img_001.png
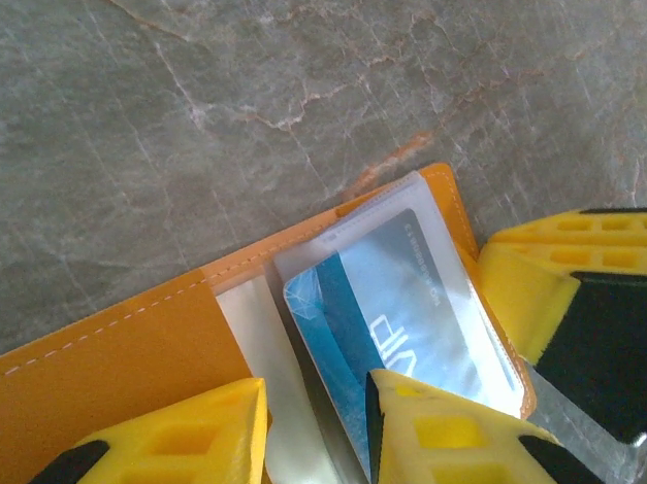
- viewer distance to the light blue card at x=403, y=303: 5 in.
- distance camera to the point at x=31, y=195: 3 in.
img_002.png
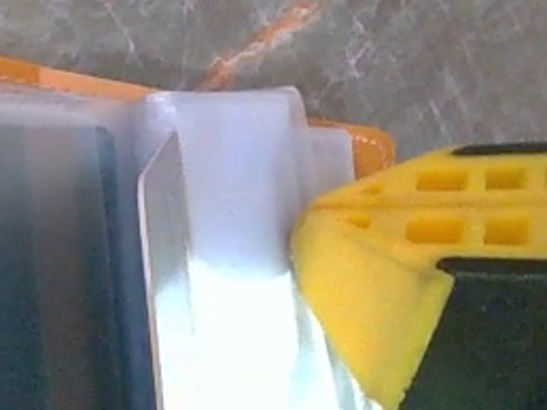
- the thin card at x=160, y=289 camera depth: 6 in.
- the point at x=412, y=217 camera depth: 6 in.
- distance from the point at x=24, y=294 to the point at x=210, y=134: 2 in.
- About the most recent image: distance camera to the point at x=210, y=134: 6 in.
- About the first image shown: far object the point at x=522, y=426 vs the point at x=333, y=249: The point at x=333, y=249.
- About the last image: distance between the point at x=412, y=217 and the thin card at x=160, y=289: 2 in.
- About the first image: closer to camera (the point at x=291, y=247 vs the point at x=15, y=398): The point at x=15, y=398.
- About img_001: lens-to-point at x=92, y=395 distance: 3 in.
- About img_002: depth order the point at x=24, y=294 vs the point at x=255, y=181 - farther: The point at x=255, y=181.
